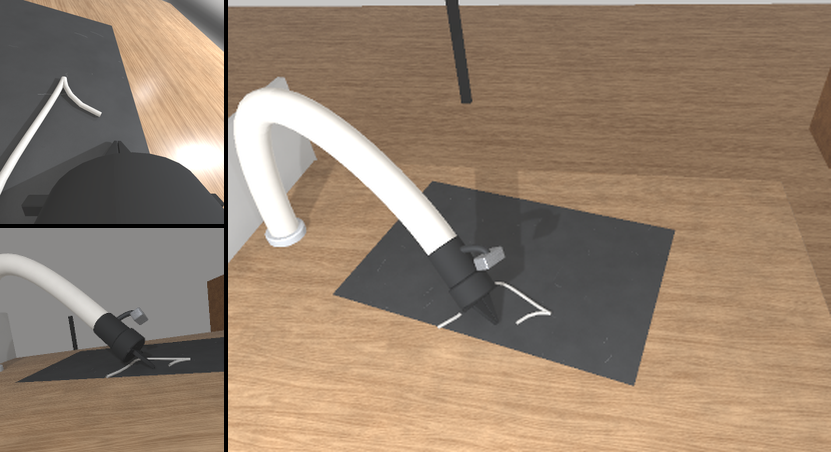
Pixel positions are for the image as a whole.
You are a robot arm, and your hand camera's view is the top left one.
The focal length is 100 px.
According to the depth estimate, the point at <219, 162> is 15.6 cm from the camera.
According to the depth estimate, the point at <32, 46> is 15.1 cm from the camera.
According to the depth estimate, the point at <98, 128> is 12.3 cm from the camera.
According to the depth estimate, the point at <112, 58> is 19.5 cm from the camera.
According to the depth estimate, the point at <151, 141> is 13.8 cm from the camera.
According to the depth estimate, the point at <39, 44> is 15.7 cm from the camera.
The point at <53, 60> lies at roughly 15.0 cm from the camera.
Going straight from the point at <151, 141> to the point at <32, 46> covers 21.5 cm.
